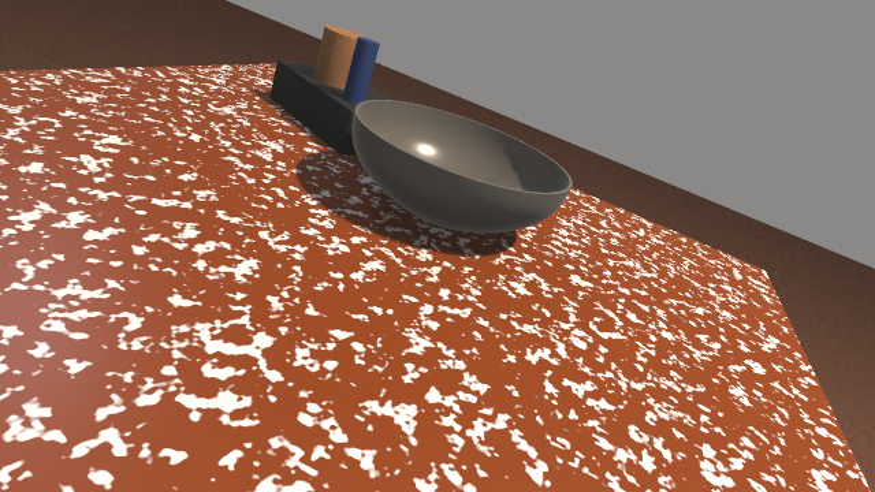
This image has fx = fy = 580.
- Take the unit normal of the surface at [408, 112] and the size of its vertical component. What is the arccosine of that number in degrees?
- 84°
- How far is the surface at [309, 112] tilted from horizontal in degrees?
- 90°
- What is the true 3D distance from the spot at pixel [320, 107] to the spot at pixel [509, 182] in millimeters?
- 149 mm
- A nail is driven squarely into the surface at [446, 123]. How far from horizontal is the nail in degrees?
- 8°
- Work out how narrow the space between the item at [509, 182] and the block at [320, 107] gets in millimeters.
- 16 mm
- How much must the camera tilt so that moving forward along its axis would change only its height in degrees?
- 66°
